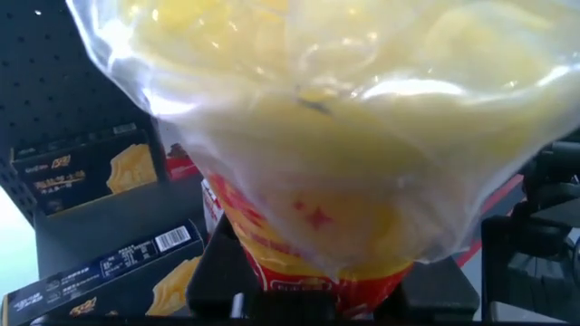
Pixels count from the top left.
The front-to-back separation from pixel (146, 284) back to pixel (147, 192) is 7.1 in.
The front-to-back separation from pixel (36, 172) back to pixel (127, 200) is 3.0 in.
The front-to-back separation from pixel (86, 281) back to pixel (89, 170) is 6.2 in.
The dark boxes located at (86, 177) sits 16.5 in from the camera.
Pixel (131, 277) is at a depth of 11.0 in.
